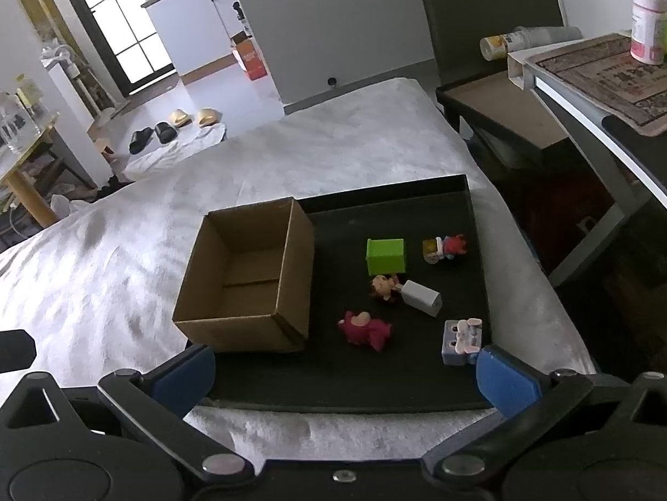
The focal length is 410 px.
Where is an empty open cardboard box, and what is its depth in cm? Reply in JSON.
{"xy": [246, 288], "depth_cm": 54.5}
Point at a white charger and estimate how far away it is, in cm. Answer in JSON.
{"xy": [422, 297], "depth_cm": 44.5}
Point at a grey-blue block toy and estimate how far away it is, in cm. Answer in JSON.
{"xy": [462, 341], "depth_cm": 39.4}
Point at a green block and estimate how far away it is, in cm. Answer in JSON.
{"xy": [387, 255], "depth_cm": 48.1}
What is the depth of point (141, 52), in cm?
262.0
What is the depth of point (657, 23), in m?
0.420
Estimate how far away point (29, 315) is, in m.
0.723
